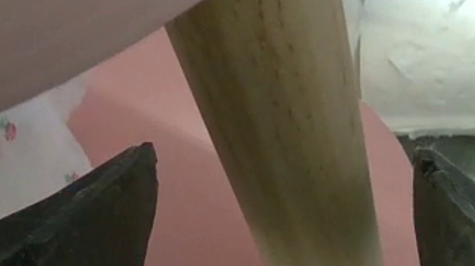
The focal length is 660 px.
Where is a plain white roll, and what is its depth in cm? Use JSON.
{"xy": [437, 37], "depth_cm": 42.5}
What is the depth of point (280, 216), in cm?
13.5
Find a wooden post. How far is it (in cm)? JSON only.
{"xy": [259, 38], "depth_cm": 10.3}
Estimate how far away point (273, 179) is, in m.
0.13
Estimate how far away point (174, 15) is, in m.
0.08
